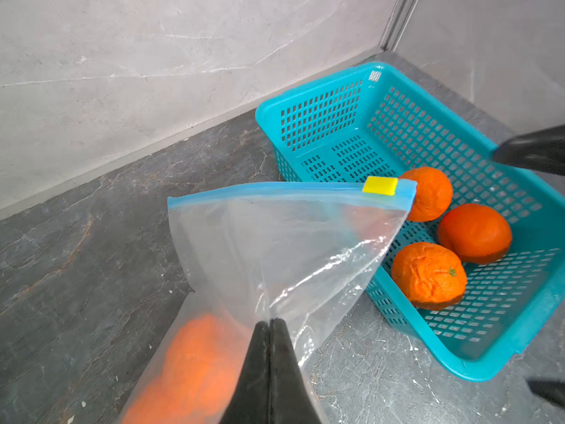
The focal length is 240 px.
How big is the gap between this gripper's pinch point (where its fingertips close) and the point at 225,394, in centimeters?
17.2

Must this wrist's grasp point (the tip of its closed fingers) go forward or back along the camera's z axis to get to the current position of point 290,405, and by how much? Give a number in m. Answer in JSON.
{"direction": "back", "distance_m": 0.037}

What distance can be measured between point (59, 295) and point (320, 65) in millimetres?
632

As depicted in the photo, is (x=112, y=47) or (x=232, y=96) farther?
(x=232, y=96)

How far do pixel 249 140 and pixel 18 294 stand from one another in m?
0.37

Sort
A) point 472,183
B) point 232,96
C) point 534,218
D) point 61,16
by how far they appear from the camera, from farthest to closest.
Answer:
1. point 232,96
2. point 472,183
3. point 534,218
4. point 61,16

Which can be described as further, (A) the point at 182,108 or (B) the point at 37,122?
(A) the point at 182,108

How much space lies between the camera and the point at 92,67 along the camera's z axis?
290mm

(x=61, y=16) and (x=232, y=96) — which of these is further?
(x=232, y=96)

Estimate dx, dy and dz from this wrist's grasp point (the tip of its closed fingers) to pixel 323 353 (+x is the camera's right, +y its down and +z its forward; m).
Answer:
(0.053, 0.108, 0.191)

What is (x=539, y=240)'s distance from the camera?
0.31 meters

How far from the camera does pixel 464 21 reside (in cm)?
53.6

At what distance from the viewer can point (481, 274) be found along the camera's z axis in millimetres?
320

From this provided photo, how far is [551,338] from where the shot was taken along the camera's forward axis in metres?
0.33

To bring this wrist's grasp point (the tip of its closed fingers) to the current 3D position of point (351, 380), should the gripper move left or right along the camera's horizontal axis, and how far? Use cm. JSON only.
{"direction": "right", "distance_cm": 8.2}

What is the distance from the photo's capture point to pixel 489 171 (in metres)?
0.34

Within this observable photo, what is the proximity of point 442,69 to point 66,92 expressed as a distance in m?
0.79

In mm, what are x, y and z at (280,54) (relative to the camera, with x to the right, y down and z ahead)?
(-5, -298, 469)

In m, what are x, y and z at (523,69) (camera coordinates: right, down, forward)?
(0.497, -0.277, 0.506)

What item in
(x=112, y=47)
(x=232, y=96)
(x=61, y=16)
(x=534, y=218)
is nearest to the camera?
(x=61, y=16)

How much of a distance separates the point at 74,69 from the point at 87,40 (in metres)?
0.04

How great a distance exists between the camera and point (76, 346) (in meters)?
0.26

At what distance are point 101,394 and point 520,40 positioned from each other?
868 millimetres

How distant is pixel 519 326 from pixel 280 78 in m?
0.52

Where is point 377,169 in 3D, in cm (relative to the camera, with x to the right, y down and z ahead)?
(16.8, -7.1, 42.9)

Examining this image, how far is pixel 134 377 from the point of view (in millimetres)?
255

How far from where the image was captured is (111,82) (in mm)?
315
